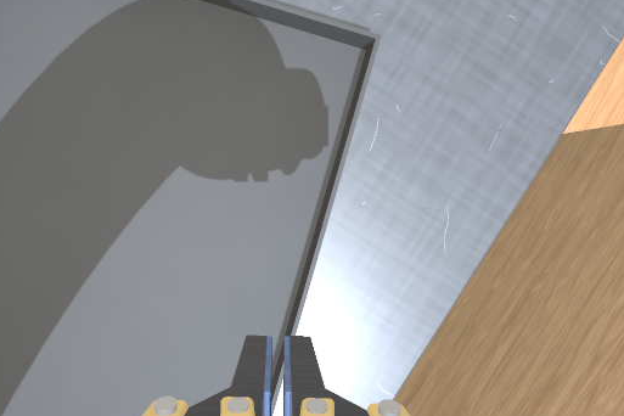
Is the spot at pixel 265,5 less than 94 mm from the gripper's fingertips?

Nope.

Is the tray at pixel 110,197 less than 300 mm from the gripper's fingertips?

Yep.

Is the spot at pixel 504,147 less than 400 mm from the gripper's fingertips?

Yep.

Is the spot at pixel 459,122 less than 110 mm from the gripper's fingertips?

Nope.

